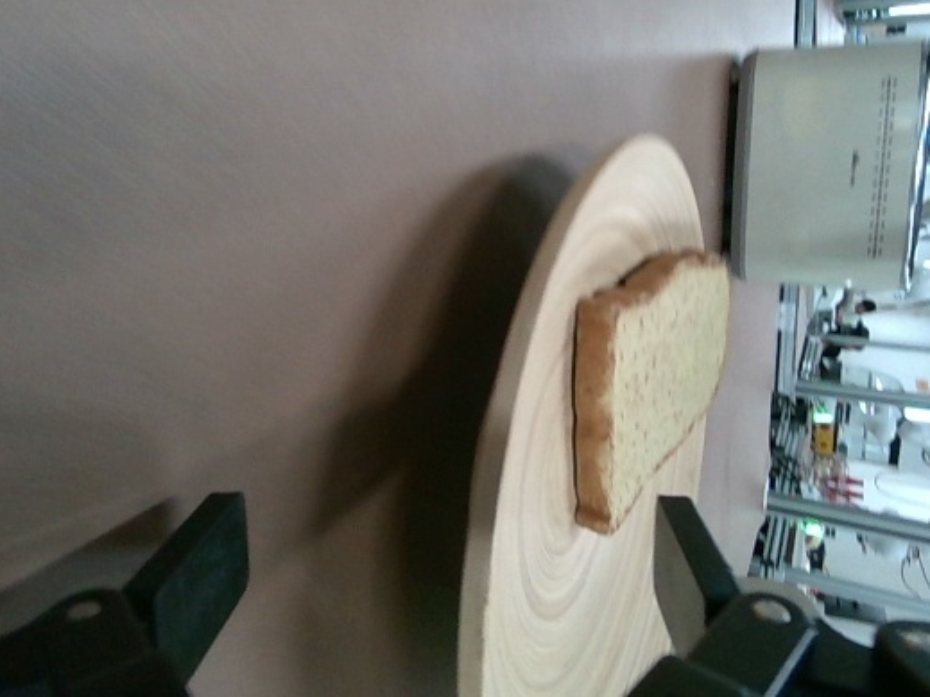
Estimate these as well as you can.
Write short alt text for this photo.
A sideways view of a slice of bread on a wooden plate, with black gripper fingers nearby and a pale appliance behind.
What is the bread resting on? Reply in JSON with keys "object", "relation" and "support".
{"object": "bread", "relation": "on", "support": "wooden plate"}
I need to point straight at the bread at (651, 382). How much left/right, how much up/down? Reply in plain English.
Along its own axes, the gripper should go toward the bread at (651, 382) by 7.7 centimetres right and 0.4 centimetres up.
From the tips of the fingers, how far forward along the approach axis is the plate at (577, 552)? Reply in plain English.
The along-axis distance from the fingertips to the plate at (577, 552) works out to 11.4 centimetres.
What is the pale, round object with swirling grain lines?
It is a wooden plate.
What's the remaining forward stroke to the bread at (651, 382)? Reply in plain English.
Only counting the approach direction, the bread at (651, 382) is forward of the fingertip plane by 13.4 centimetres.
